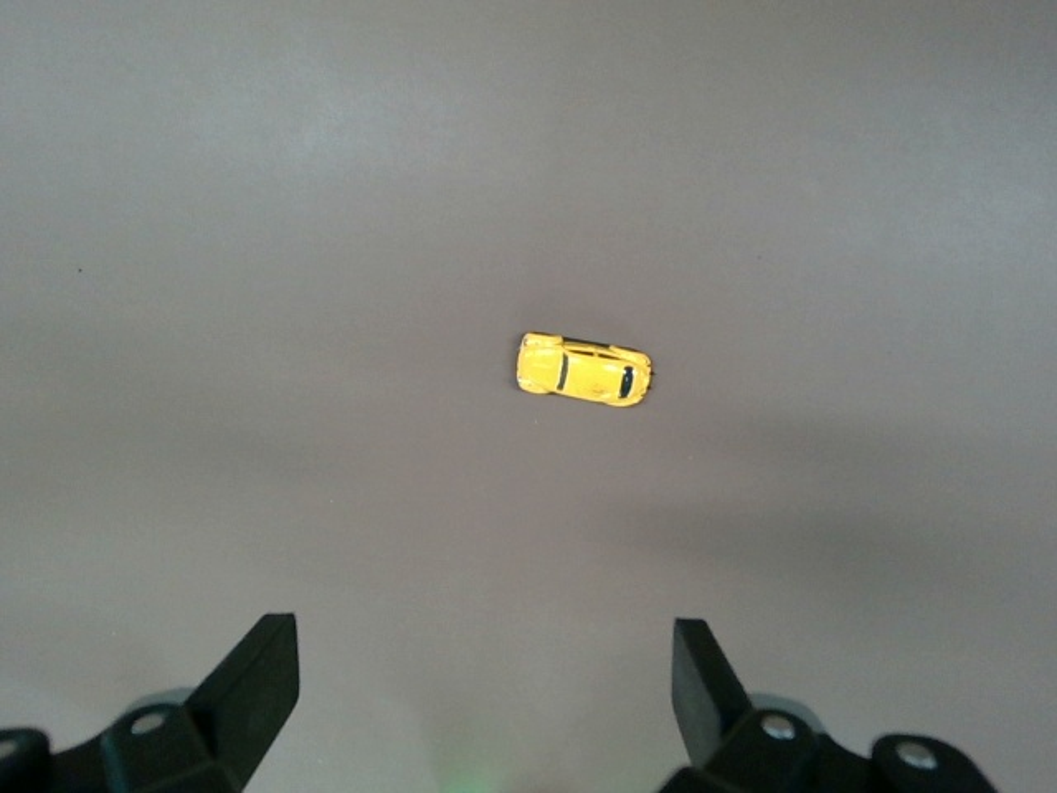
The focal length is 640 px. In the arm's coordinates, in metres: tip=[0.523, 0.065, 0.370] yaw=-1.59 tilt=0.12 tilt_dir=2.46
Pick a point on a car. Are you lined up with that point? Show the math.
Car: pixel (582, 372)
Going straight down, the gripper lands at: (547, 381)
Offset right in the image ~ 0.027 m
Offset up in the image ~ 0.009 m
Image right, in the arm's axes = (cos(yaw), sin(yaw)) = (cos(-1.59), sin(-1.59)) = (-0.019, -1.000)
Image up, in the arm's axes = (-sin(yaw), cos(yaw)) = (1.000, -0.019)
Move = offset right * image right + offset up * image up = 0.027 * (-0.019, -1.000) + 0.009 * (1.000, -0.019) = (0.008, -0.027) m
Goal = tip + move = (0.523, 0.065) + (0.008, -0.027) = (0.531, 0.038) m
Distance to move = sqrt(0.008**2 + (-0.027)**2) = 0.028 m
Lined up (within 0.02 m)? 0.028 >= 0.02, so no
